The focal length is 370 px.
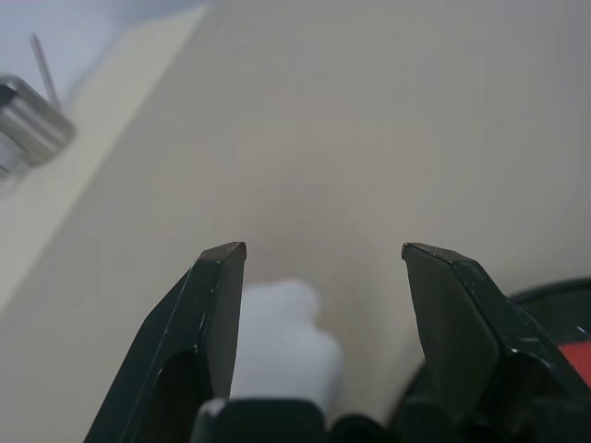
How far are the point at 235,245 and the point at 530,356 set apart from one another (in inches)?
2.54

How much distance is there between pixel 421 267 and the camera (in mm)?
92

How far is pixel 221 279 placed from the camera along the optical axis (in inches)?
2.89

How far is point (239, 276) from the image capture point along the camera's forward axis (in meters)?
0.091

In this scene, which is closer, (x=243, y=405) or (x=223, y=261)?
(x=243, y=405)

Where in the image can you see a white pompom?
[282, 345]

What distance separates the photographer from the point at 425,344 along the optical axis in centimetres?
8.8

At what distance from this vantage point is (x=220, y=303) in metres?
0.070

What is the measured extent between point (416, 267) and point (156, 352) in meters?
0.066

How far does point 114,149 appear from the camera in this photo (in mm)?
404

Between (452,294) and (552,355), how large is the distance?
20 mm

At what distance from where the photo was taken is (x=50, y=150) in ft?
1.546

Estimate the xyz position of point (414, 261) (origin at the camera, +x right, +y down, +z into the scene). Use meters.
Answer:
(0.032, 0.010, 0.098)

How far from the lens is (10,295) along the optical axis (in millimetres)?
327

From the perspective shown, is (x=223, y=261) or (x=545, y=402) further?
(x=223, y=261)

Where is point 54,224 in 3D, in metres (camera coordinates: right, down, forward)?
(-0.246, 0.001, 0.365)

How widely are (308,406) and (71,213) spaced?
0.386 meters
